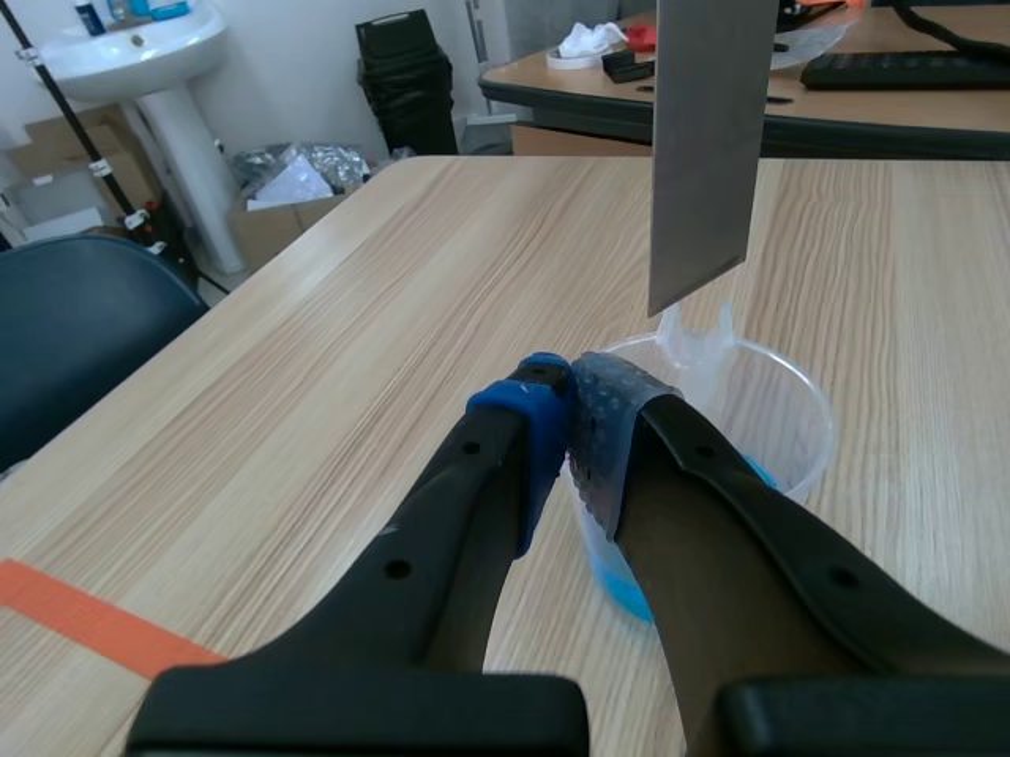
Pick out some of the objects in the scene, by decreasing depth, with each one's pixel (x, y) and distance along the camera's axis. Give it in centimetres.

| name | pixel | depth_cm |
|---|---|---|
| black trash bin | [404, 76] | 217.0 |
| cardboard box | [261, 235] | 206.1 |
| cardboard box | [54, 152] | 200.0 |
| cardboard box | [54, 131] | 198.5 |
| white sink | [150, 65] | 180.7 |
| white tape roll | [554, 60] | 82.8 |
| white crumpled tissue | [600, 40] | 80.0 |
| black keyboard | [917, 70] | 57.2 |
| dark blue chair | [79, 314] | 47.2 |
| orange tape strip | [145, 648] | 27.2 |
| gray metal plate | [714, 57] | 13.9 |

